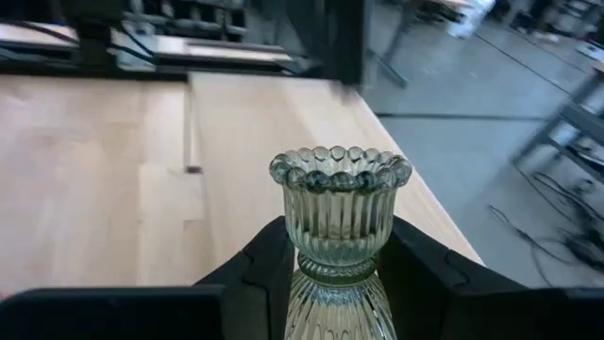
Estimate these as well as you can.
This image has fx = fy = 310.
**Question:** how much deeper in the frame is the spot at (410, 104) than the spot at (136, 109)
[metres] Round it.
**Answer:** 2.1 meters.

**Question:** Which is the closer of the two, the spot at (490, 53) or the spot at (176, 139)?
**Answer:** the spot at (176, 139)

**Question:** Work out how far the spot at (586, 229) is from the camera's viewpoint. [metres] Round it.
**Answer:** The camera is 1.9 meters from the spot at (586, 229).

